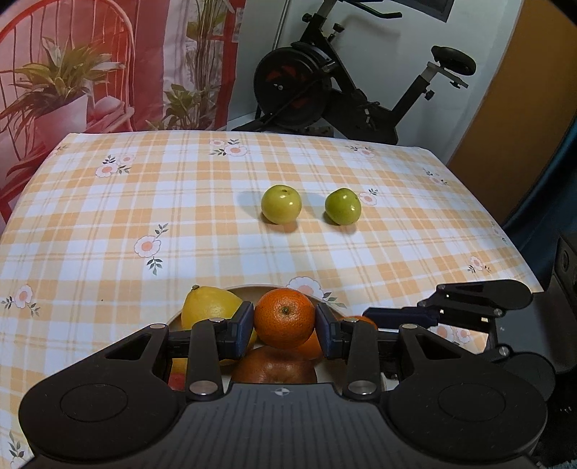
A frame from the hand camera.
camera range to the spot at pixel column 140, row 223 (centimeters)	28.6
camera-nearest of the spot at pixel column 502, row 139 and the spot at pixel column 344, row 240	spot at pixel column 344, row 240
estimated depth of the spot at pixel column 221, row 285 (centimeters)	26.0
depth of the spot at pixel column 87, row 259 (centimeters)	23.9
the spot at pixel column 353, row 113 camera distance (centimeters)	117.8
distance from the spot at pixel column 140, row 223 to the spot at pixel column 289, row 104 (centimeters)	128.6
the spot at pixel column 289, row 104 depth estimate (centimeters)	132.5
